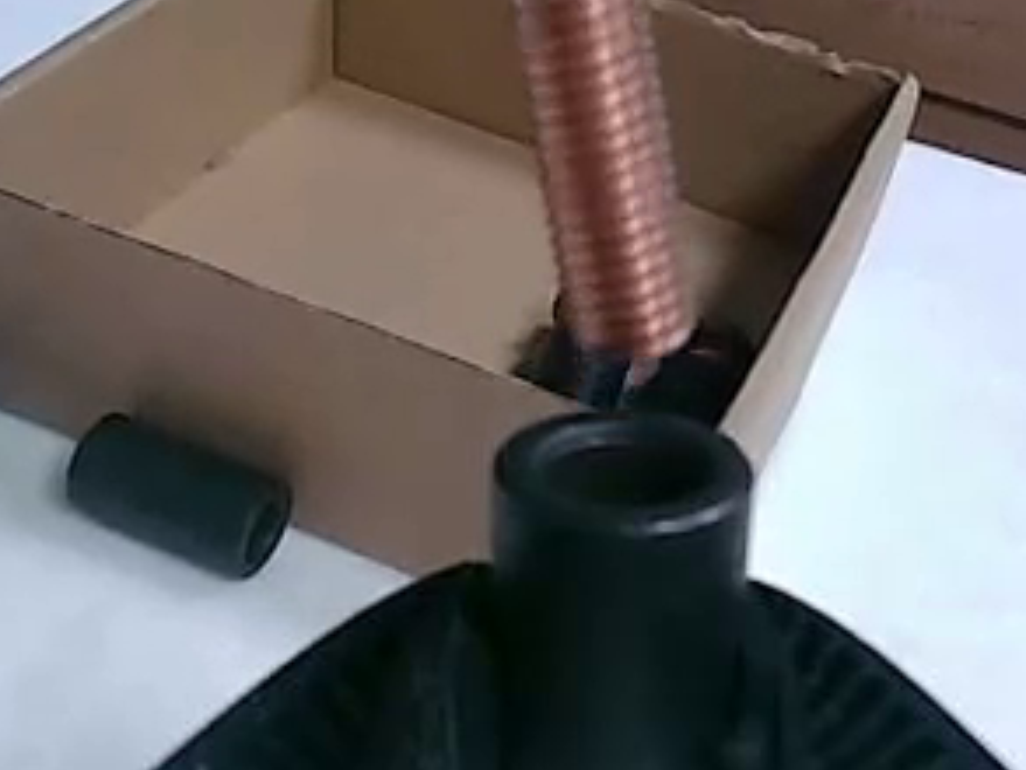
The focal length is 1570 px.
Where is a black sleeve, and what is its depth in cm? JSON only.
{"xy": [618, 663], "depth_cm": 12.3}
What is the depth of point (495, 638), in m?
0.130
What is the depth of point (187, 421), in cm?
28.4
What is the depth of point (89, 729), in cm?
25.1
